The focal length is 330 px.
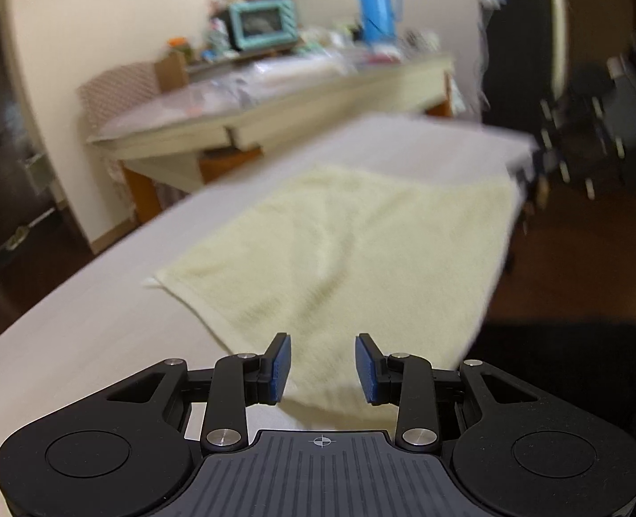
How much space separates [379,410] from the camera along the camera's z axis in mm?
175

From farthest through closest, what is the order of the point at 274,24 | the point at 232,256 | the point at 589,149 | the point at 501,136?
the point at 274,24, the point at 501,136, the point at 232,256, the point at 589,149

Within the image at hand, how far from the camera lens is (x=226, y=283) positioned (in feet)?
0.926

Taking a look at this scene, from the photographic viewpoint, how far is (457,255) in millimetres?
265

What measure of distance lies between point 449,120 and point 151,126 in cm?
104.1

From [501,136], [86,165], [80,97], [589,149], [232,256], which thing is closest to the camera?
[589,149]

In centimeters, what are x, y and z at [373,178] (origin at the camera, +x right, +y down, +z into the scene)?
(6.8, -9.7, 39.3)

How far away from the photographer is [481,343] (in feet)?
1.199

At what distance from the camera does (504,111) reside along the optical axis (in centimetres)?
103.2

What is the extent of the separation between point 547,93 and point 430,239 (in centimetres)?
109.5

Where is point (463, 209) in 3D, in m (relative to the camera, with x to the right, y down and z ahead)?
(0.149, -0.050, 0.315)

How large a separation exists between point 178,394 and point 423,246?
24.4cm

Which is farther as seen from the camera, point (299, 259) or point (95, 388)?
point (299, 259)

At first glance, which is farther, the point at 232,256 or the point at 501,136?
the point at 501,136

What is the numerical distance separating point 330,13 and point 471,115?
3.524ft

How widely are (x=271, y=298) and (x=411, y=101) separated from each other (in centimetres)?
81.1

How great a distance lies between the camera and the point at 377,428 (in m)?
0.167

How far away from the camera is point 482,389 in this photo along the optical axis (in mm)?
75

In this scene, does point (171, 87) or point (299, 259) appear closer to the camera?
point (299, 259)

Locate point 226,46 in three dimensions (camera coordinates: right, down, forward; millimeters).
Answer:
(-532, -1230, 1589)

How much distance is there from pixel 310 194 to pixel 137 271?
21.6cm

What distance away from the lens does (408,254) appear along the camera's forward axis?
27.5 centimetres

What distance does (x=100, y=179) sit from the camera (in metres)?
1.552
